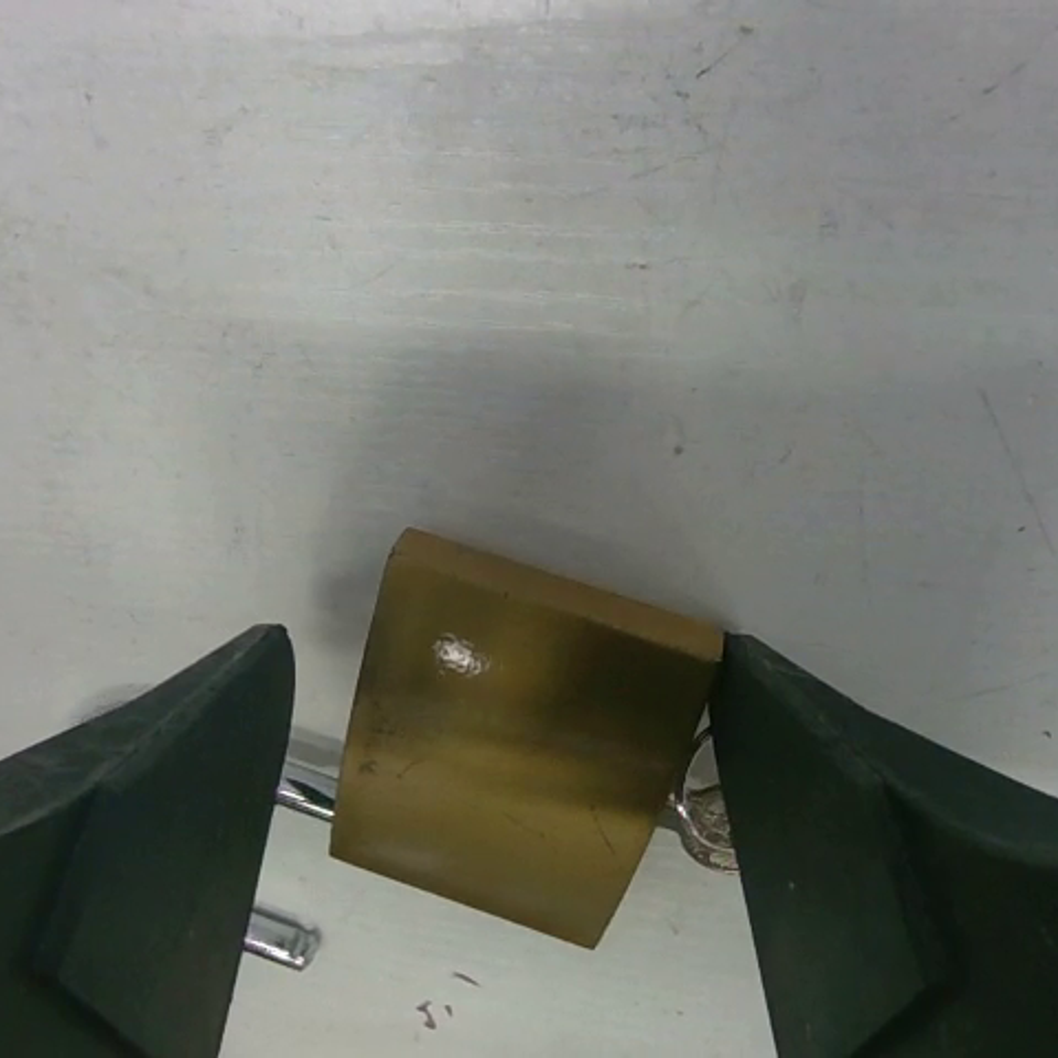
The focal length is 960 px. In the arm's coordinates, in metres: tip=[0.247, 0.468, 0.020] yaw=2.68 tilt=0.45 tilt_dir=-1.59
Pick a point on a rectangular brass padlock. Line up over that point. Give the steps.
Rectangular brass padlock: pixel (534, 682)
Going straight down, the gripper lands at: (498, 644)
Gap right in the image ≈ 0.008 m
Gap up in the image ≈ 0.000 m
Image right, in the arm's axes = (cos(yaw), sin(yaw)) = (cos(2.68), sin(2.68)) = (-0.895, 0.445)
Image up, in the arm's axes = (-sin(yaw), cos(yaw)) = (-0.445, -0.895)
Move = gap right × image right + gap up × image up = 0.008 × (-0.895, 0.445) + 0.000 × (-0.445, -0.895) = (-0.007, 0.004) m
New position = tip + move = (0.247, 0.468) + (-0.007, 0.004) = (0.240, 0.472) m
Length of the move = √((-0.007)² + 0.004²) = 0.008 m
Already lined up (within 0.02 m)? 0.008 < 0.02, so yes
